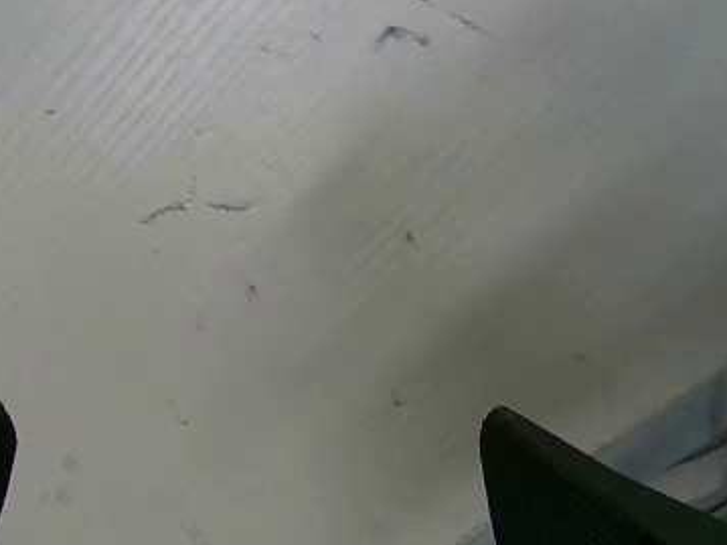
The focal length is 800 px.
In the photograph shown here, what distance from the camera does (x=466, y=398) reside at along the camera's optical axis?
0.772 feet

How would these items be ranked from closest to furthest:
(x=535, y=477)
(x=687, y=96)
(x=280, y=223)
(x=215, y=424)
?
(x=535, y=477)
(x=687, y=96)
(x=280, y=223)
(x=215, y=424)

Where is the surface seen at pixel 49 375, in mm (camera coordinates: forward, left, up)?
(262, 108, -35)

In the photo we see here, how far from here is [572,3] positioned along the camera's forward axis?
20.4cm

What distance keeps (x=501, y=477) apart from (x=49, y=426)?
0.618 ft

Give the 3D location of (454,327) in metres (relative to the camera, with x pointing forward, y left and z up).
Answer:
(0.230, -0.026, -0.016)

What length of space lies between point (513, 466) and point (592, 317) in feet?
0.33

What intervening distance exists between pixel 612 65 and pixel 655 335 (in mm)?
71

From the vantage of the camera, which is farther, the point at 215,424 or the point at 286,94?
the point at 215,424

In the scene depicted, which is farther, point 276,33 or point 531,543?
point 276,33

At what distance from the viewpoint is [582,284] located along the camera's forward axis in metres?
0.22

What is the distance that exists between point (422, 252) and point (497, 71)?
0.168 feet

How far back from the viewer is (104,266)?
9.70 inches

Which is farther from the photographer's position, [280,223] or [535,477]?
[280,223]

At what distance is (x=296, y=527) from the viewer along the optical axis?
25.9cm

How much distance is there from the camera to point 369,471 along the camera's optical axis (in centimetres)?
24.8

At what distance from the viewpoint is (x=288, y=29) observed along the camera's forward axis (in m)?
0.22

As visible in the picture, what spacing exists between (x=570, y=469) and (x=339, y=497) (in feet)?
0.50

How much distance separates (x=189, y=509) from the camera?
0.27 m

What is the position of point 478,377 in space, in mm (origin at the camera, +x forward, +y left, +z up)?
(233, -33, -31)

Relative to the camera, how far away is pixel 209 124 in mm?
228

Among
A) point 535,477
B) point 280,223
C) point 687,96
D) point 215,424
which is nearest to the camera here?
point 535,477

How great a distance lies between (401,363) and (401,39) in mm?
91
